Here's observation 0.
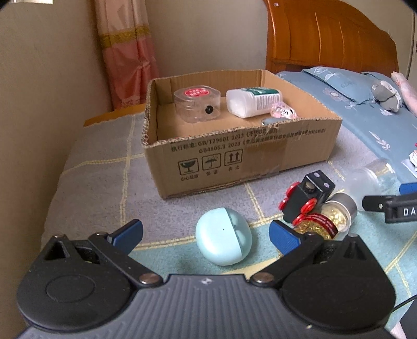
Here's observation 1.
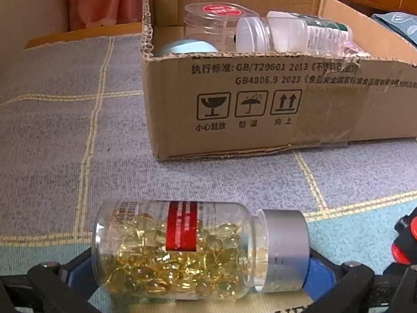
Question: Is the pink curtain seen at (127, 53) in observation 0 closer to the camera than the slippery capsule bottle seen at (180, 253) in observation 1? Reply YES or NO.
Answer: NO

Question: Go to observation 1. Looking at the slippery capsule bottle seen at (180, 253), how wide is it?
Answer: 4.1 centimeters

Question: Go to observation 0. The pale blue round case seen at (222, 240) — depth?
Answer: 16.4 centimeters

